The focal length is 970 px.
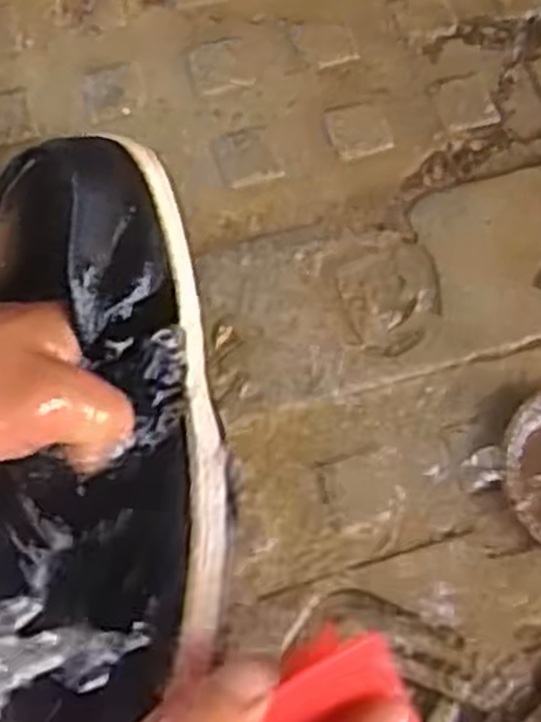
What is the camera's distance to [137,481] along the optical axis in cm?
35.8

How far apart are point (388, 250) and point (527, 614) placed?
0.160 meters

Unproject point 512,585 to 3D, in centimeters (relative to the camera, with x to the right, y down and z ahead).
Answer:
(9.4, 8.6, 39.4)

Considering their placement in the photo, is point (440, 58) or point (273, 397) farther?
point (440, 58)

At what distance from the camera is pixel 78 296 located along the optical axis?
0.361 m

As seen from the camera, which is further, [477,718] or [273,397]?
[273,397]

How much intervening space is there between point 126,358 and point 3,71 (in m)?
0.193

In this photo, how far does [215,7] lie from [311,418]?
21.7cm

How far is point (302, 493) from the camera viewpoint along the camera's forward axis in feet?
1.339

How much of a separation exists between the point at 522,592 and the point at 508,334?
0.106 metres

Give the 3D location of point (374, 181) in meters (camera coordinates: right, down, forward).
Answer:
(0.049, -0.084, 0.449)

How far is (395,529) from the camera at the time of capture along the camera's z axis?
0.402 m

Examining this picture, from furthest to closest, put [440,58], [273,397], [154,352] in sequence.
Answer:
[440,58], [273,397], [154,352]

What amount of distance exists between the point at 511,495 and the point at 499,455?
1.6cm

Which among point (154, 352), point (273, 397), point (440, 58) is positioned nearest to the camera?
point (154, 352)

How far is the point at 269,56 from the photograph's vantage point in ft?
1.544

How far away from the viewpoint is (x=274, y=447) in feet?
1.355

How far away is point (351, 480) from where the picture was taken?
40.9 cm

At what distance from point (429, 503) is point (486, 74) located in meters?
0.210

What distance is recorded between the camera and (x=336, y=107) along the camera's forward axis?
0.464 m

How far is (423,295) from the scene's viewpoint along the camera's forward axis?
0.430m

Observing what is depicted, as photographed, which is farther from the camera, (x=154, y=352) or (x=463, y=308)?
(x=463, y=308)

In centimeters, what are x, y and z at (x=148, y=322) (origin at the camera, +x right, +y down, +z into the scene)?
(-4.7, -1.5, 37.5)
